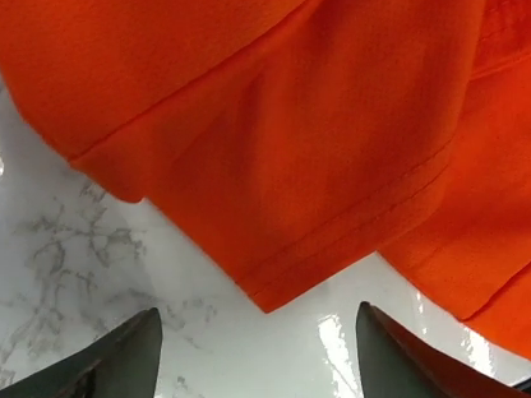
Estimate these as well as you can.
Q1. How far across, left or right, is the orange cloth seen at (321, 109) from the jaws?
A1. Right 17 millimeters

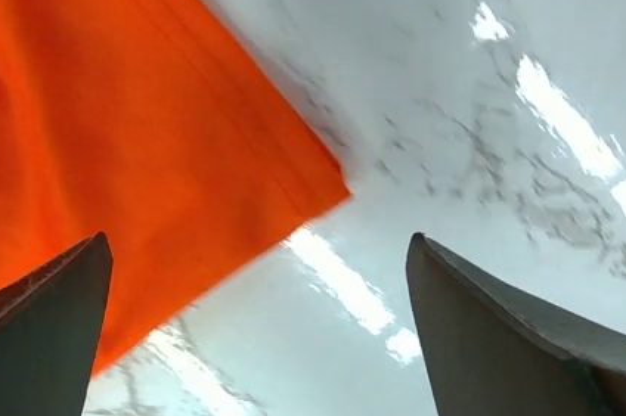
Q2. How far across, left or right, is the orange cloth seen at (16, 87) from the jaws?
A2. Left 82 millimeters

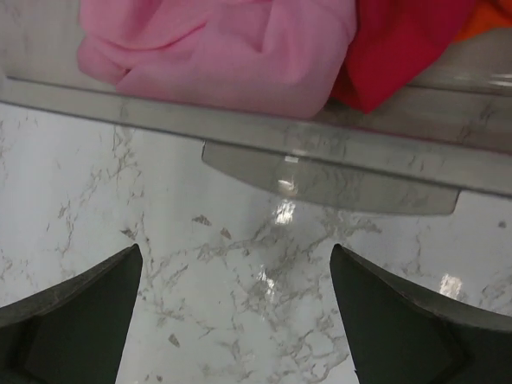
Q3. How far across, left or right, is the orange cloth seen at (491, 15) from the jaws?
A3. Right 119 millimeters

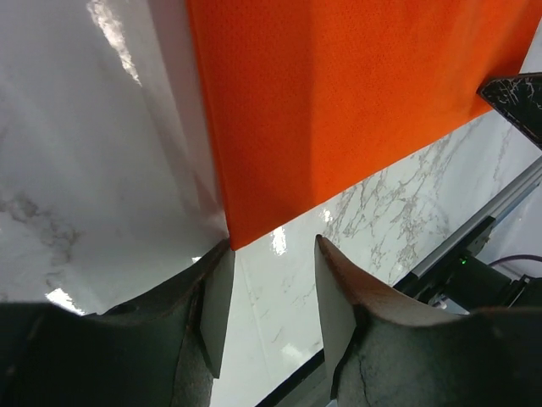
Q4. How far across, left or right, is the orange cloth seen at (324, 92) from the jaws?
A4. Right 22 millimeters

